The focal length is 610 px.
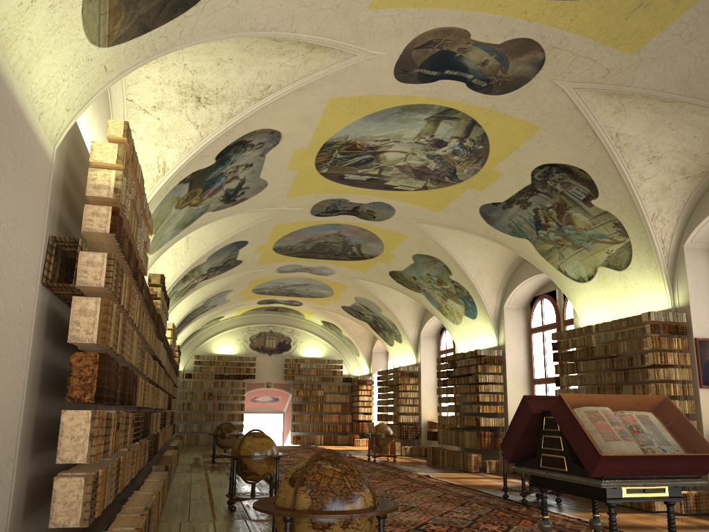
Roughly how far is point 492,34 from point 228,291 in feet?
63.8

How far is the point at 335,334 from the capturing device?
36.9 meters

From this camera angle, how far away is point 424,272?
21595 mm

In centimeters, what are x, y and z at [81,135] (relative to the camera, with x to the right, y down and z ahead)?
(-331, -173, 744)

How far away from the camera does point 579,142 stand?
1190 centimetres

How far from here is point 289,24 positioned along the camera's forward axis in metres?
8.12

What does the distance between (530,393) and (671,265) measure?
8007mm

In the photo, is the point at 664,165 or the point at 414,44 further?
the point at 664,165

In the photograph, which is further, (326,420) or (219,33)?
(326,420)

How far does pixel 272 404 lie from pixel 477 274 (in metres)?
21.3

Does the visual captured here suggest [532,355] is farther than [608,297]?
Yes

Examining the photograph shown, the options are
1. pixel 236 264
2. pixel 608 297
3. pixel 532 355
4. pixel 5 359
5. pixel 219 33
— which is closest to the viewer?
pixel 5 359

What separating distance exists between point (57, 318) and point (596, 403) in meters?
5.76

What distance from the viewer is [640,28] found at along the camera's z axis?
351 inches

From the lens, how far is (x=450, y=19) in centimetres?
906

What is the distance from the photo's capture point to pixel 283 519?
4.92 m

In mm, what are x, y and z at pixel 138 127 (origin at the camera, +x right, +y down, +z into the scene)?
(-3469, -2419, 9874)

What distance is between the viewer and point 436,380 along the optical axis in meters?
27.5

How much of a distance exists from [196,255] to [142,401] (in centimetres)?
756

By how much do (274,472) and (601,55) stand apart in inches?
557

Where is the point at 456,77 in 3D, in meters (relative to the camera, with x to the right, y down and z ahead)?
(1.78, -3.50, 10.72)

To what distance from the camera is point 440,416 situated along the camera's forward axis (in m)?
22.5

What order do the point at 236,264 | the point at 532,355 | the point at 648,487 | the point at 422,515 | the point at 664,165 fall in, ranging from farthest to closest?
the point at 236,264 → the point at 532,355 → the point at 664,165 → the point at 422,515 → the point at 648,487
